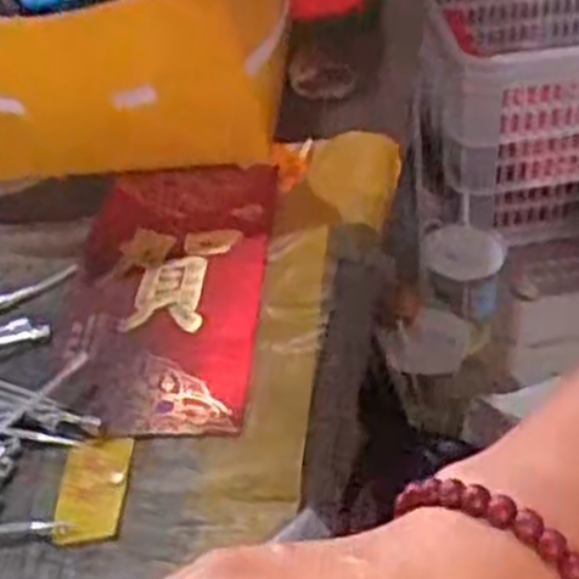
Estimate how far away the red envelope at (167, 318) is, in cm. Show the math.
Edge pixels: (167, 172), (167, 436)
True span ≈ 11.6 cm
Span in pixels = 436 - 172 = 264 px
Focal length ≈ 960 px
Distance from the camera = focal length × true span / span in pixels = 960 × 11.6 / 264 = 42.2 cm
